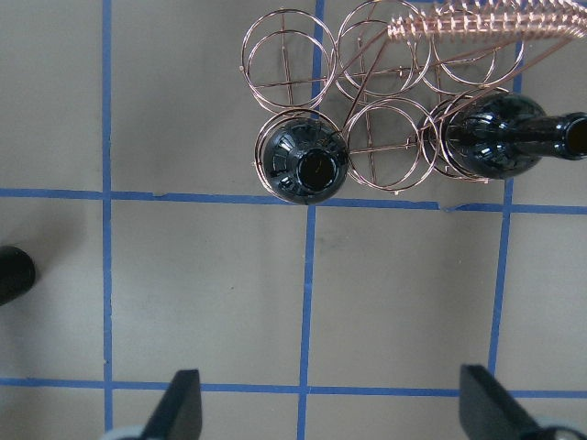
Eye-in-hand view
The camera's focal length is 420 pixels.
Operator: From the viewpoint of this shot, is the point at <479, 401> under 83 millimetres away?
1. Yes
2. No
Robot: 2.
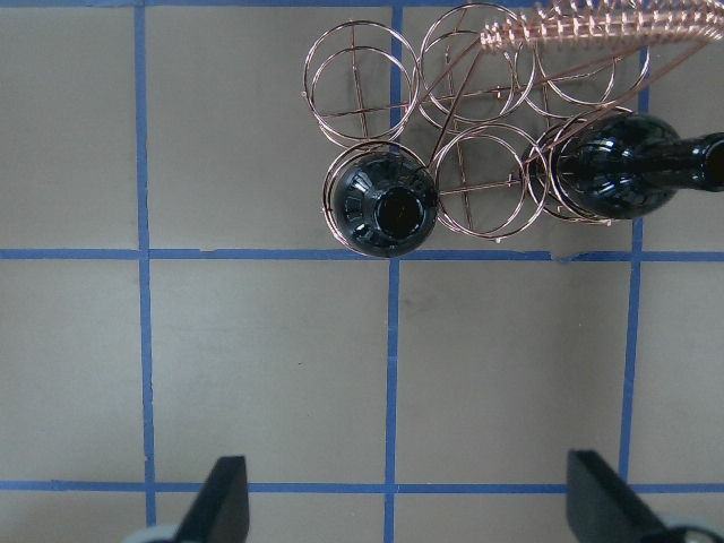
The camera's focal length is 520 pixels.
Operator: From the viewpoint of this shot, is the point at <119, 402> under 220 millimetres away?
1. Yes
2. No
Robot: 2.
